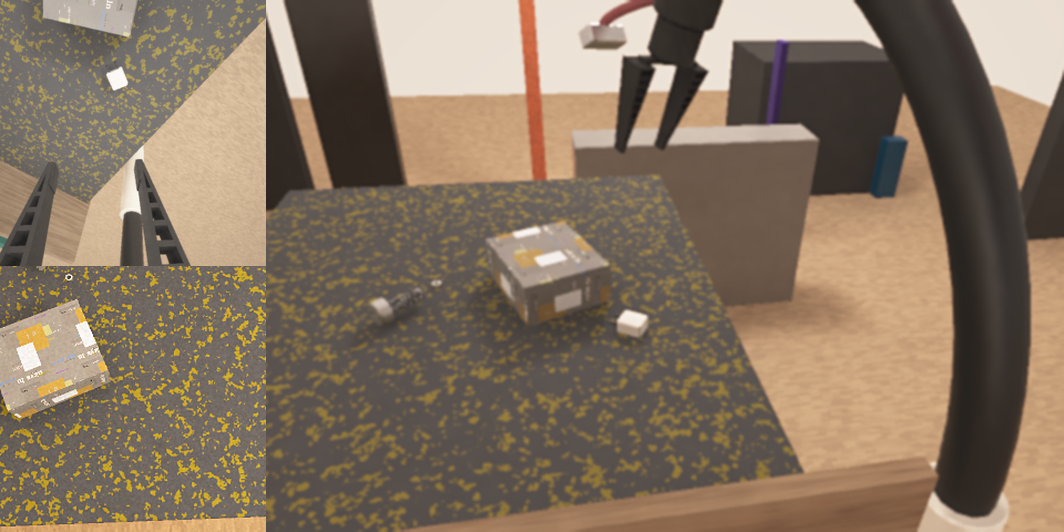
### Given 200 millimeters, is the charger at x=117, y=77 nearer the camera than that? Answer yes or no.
No.

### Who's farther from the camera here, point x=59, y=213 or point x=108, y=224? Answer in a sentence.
I'd go with point x=108, y=224.

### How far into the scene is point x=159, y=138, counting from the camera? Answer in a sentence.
The camera is 1536 millimeters from point x=159, y=138.

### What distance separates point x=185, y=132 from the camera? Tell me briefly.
About 1495 millimeters from the camera.

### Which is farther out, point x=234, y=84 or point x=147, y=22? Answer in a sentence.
That's point x=234, y=84.

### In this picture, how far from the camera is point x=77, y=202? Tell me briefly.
Maybe 592 millimeters.

